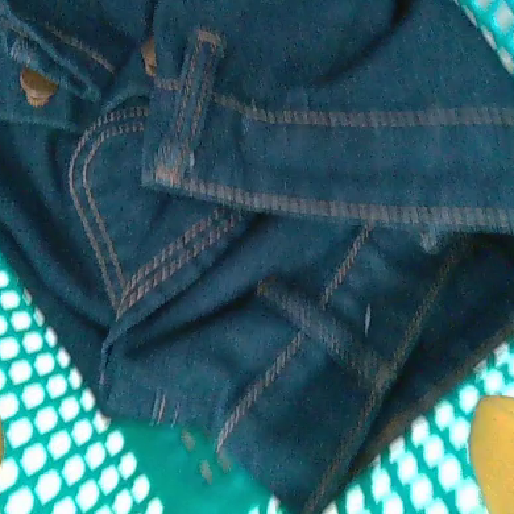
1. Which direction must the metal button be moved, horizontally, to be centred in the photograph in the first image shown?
right
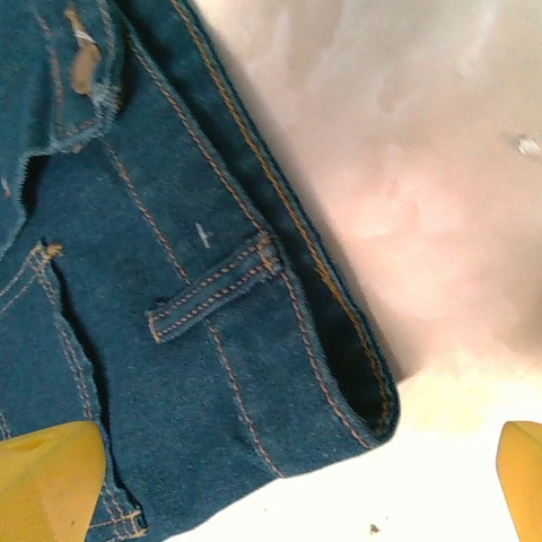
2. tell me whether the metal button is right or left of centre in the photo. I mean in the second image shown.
left
